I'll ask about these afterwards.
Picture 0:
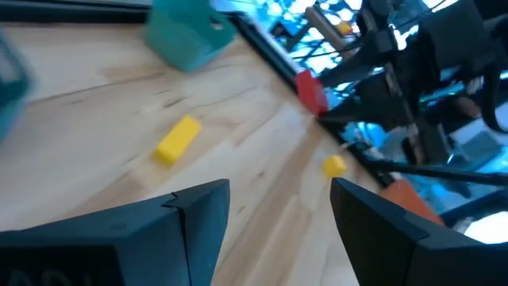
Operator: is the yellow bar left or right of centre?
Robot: Left.
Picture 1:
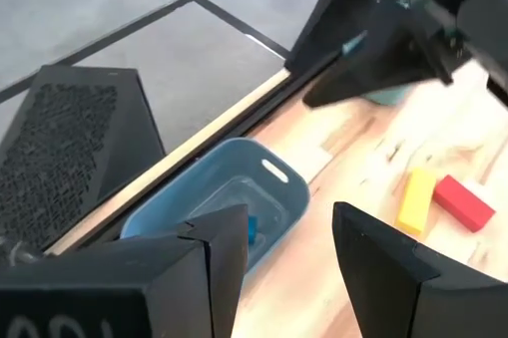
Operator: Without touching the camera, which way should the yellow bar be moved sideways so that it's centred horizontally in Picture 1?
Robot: Left.
